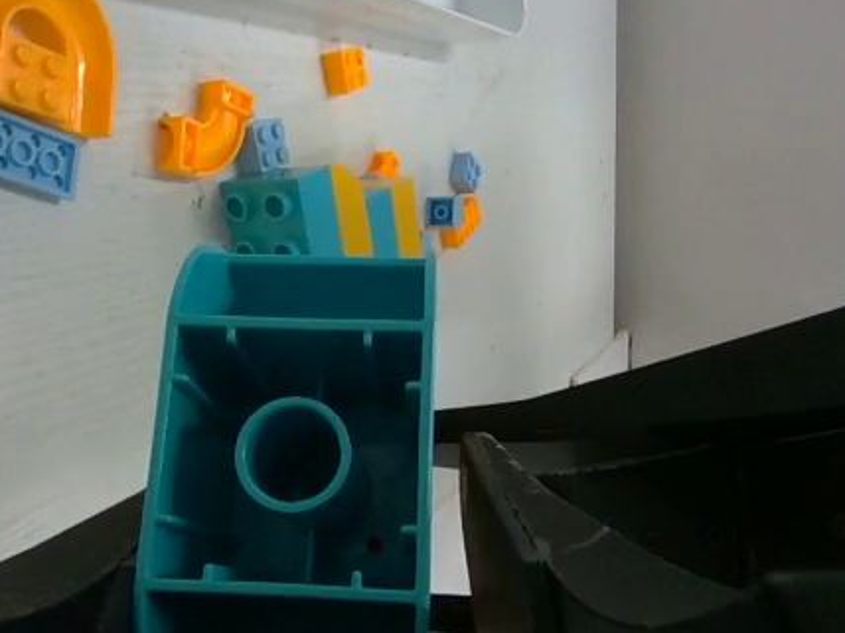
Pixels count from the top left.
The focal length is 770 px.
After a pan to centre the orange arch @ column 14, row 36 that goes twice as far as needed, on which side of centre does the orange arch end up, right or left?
Right

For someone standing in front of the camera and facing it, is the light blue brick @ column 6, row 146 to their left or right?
Right

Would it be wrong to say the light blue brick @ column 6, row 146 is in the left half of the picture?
No

